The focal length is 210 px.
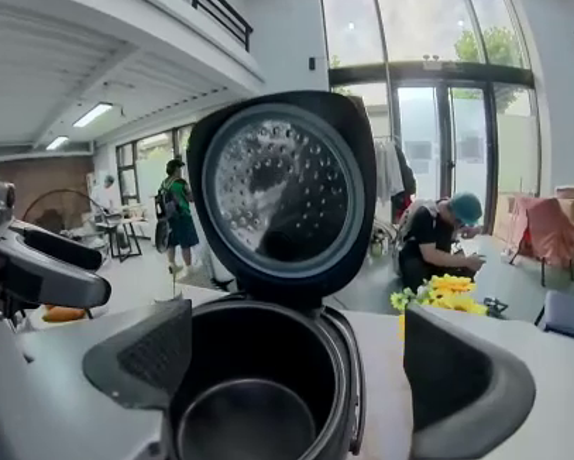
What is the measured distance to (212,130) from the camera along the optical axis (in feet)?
0.852

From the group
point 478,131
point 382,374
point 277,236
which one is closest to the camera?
point 277,236

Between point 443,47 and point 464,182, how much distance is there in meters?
2.167

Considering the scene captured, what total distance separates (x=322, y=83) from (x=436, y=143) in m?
1.946

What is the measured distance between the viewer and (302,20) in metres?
2.440

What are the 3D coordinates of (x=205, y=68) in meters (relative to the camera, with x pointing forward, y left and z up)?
(1.863, 0.922, 1.733)

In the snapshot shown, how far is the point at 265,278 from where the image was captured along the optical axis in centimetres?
31.1

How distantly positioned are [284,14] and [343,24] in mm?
1001

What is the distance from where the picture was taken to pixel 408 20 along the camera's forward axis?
6.865ft

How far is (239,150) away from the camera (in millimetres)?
265

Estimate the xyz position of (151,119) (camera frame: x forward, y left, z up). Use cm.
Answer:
(379.5, 295.8, 230.0)

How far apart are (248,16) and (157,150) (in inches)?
134.62

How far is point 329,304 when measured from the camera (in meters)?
1.764

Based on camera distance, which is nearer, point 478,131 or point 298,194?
point 298,194

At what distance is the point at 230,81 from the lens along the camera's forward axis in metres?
2.258

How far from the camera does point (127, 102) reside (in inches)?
111.71

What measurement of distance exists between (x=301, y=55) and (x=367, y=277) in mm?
3256

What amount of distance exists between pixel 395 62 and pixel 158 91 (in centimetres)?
374.8

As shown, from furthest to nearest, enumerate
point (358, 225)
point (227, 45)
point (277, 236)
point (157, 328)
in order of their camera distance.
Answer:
point (227, 45)
point (277, 236)
point (358, 225)
point (157, 328)

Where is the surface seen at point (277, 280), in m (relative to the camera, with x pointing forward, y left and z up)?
(0.305, 0.014, -0.072)

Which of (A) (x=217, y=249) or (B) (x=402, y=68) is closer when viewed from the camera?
(A) (x=217, y=249)

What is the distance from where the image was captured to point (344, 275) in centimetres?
26.4
